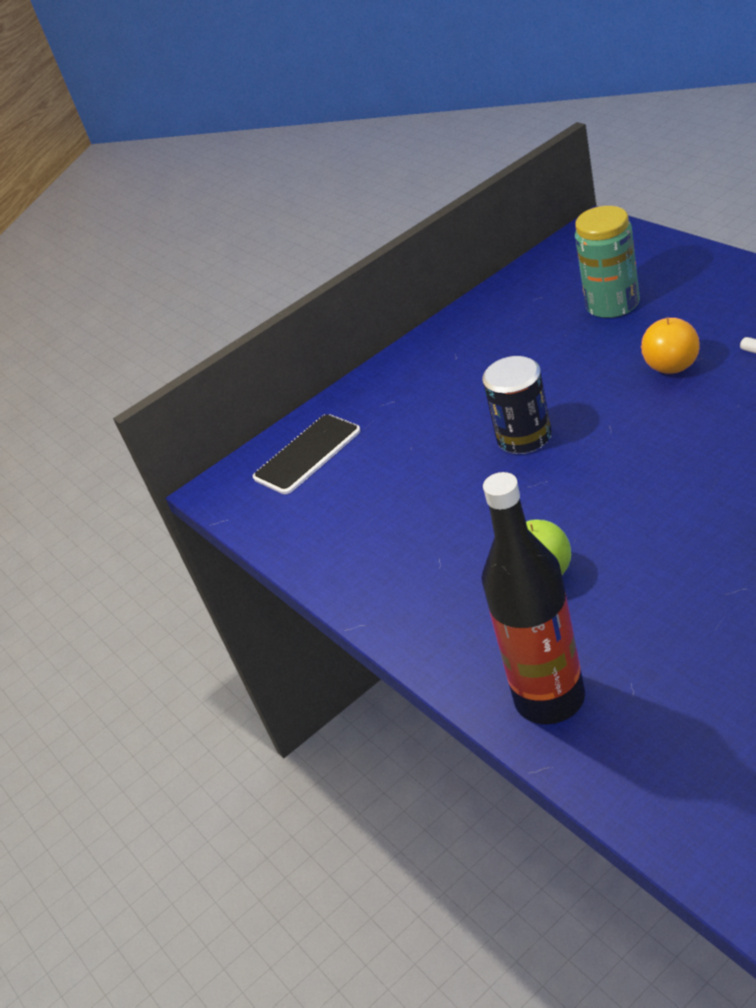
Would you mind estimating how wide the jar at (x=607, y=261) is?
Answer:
0.08 metres
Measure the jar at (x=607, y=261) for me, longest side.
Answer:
0.16 metres
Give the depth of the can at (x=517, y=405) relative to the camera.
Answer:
1.48 metres
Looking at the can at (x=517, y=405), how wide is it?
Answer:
0.07 metres
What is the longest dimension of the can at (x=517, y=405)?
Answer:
0.13 metres
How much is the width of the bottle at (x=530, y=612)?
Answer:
0.07 metres
